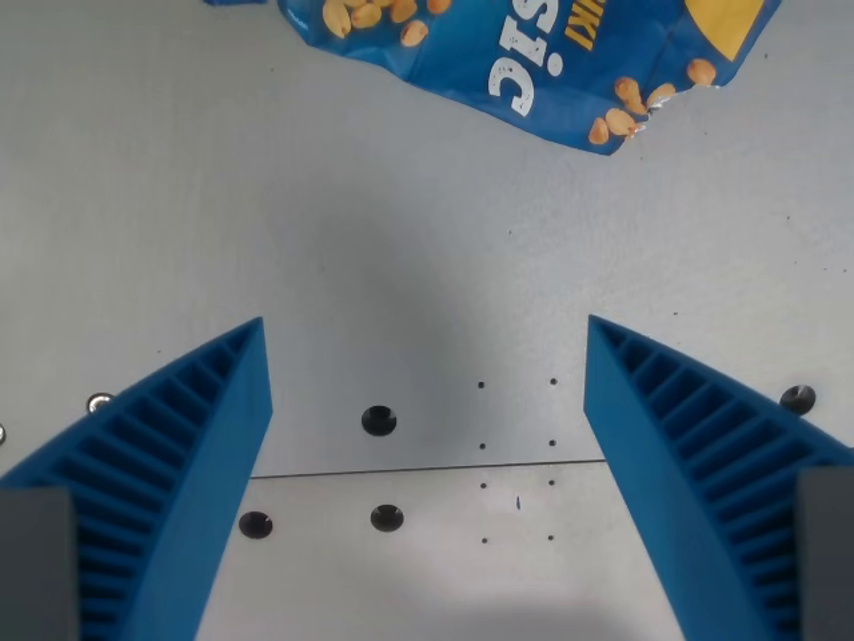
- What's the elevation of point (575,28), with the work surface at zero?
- about 2 cm
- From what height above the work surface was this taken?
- about 35 cm
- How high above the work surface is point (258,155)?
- about 0 cm
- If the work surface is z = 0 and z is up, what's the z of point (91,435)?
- about 26 cm
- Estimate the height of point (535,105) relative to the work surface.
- about 2 cm
